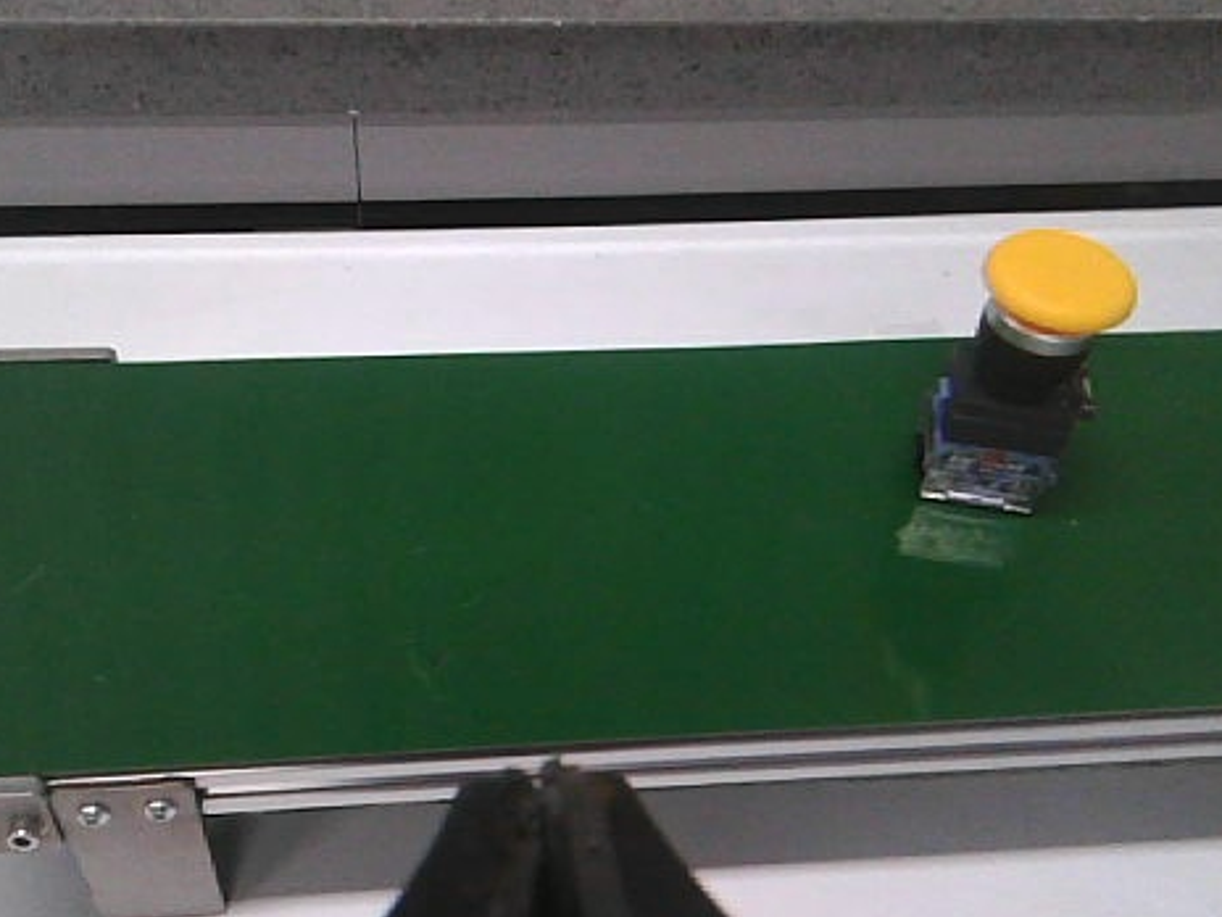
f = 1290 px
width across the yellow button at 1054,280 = 0.04 m
